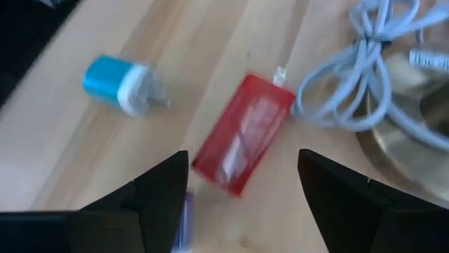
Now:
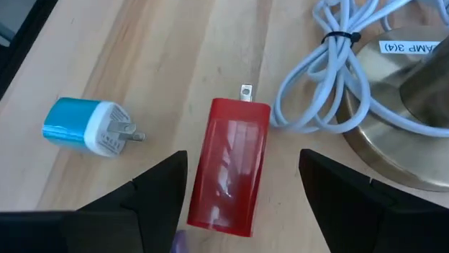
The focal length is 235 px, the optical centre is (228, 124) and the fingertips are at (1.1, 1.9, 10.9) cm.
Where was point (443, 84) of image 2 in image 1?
out of view
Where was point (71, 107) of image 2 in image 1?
[109, 66]
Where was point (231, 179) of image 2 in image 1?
[237, 154]
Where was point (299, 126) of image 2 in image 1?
[316, 118]
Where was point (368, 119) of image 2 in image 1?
[386, 125]
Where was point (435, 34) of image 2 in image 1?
out of view
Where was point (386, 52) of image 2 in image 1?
[415, 63]
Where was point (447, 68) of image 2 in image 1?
out of view
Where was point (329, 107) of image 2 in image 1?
[349, 104]
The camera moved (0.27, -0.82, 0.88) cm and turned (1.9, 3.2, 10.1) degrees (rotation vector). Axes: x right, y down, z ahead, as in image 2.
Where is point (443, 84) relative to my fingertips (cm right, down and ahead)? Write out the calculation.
Same point in image 1: out of view, so can't triangulate
Depth by eye ≈ 10.2 cm
Right of the camera ≈ 9.5 cm
Down from the camera ≈ -1.7 cm
Offset = (right, down, depth) − fingertips = (9.5, -1.7, 10.2) − (1.1, 1.9, 10.9) = (8.4, -3.6, -0.7) cm
Between the fingers? no
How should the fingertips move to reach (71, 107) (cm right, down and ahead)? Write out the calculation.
Same point in image 1: (109, 66)
Lens distortion: small
Corrected for the turn = (109, 66) rotated by (-1.9, -3.2, -10.1) degrees = (85, 96)
Shift in x = 85 − 71 = 14 px
Pixels from centre = 85 − 228 = -143 px
Depth = (focal length × move right − pixels from centre × move ahead) ÷ shift = (235 × 0.27 − (-143) × 0.88) ÷ 14 = (63.45 − (-125.84)) ÷ 14 = 189.29 ÷ 14 = 13.5 cm
Right of the camera = (x − centre x) × depth ÷ focal length = (71 − 228) × 13.5 ÷ 235 = -9.0 cm
Down from the camera = (y − centre y) × depth ÷ focal length = (107 − 124) × 13.5 ÷ 235 = -1.0 cm
Offset = (right, down, depth) − fingertips = (-9.0, -1.0, 13.5) − (1.1, 1.9, 10.9) = (-10.1, -2.9, 2.6) cm
Between the fingers? no
